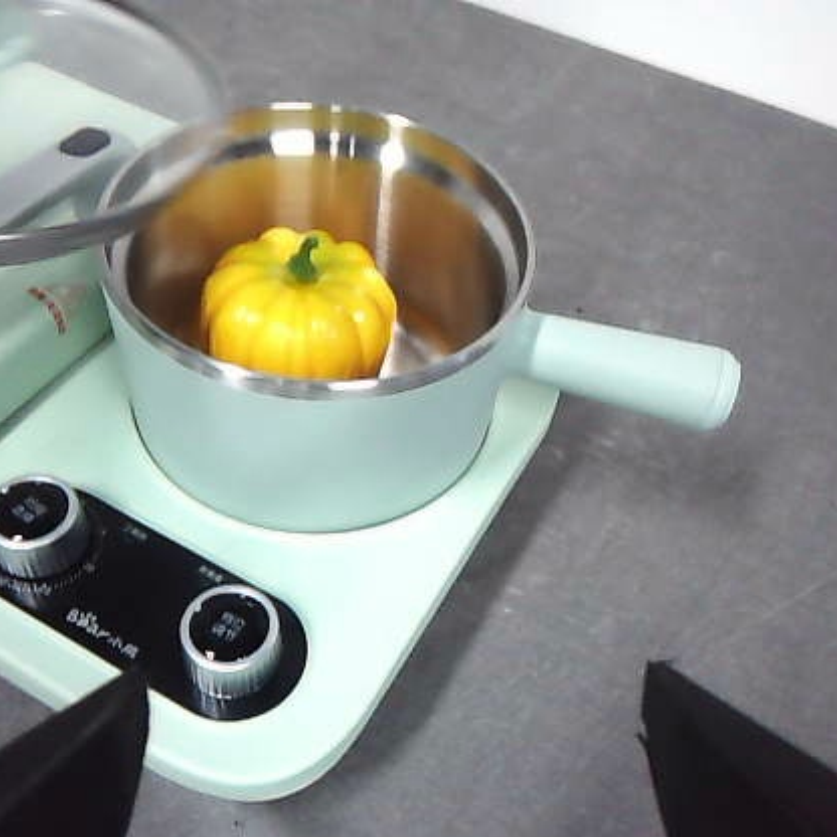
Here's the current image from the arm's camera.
<question>Trading the positions of the handle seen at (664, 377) and the lid, which of them, the handle or the lid, moves to the left?</question>
<answer>the handle</answer>
<question>If you pan a magnifier upward starting at the photo's bottom edge, which of the handle or the lid does it pass over first?</question>
<answer>the handle</answer>
<question>Seen from the camera, in which direction would pushing the lid sideways first bring it nearer to the handle: left or right?</question>
<answer>right</answer>
